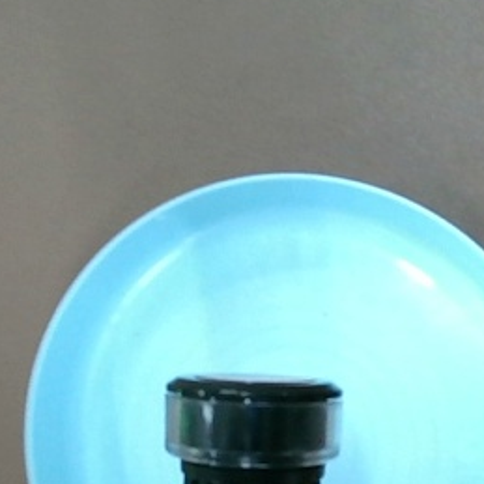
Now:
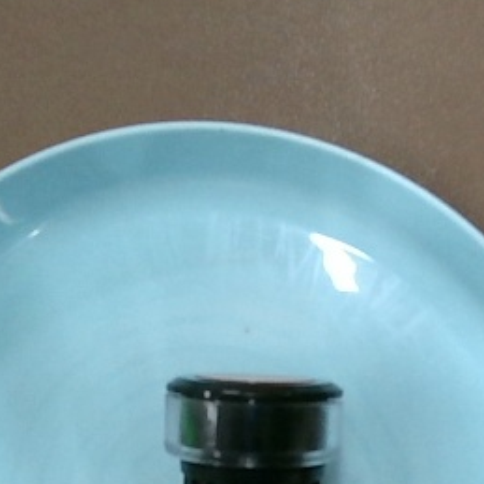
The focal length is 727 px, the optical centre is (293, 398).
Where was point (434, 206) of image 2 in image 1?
[457, 234]
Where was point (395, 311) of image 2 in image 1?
[430, 305]
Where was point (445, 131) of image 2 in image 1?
[472, 177]
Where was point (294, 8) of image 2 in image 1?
[367, 88]
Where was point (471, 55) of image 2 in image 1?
out of view
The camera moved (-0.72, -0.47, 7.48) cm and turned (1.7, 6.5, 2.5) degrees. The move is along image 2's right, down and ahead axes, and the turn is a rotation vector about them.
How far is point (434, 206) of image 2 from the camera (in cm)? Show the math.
Match in image 1: (457, 234)
Lens distortion: small
With the camera's turn undone = (457, 234) rotated by (-1.7, -6.5, -2.5) degrees = (365, 254)
Parallax in x = 365 - 434 = -69 px
Pixels from centre = 365 - 293 = 72 px
Depth = (focal length * move right - pixels from centre * move ahead) / parallax = (727 * (-0.72) - 72 * 7.48) / (-69) = (-523.44 - 538.56) / (-69) = -1062 / (-69) = 15.4 cm
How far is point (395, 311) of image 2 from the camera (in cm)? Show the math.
Match in image 1: (430, 305)
Lens distortion: small
With the camera's turn undone = (430, 305) rotated by (-1.7, -6.5, -2.5) degrees = (342, 324)
Parallax in x = 342 - 395 = -53 px
Pixels from centre = 342 - 293 = 49 px
Depth = (focal length * move right - pixels from centre * move ahead) / parallax = (727 * (-0.72) - 49 * 7.48) / (-53) = (-523.44 - 366.52) / (-53) = -889.96 / (-53) = 16.8 cm
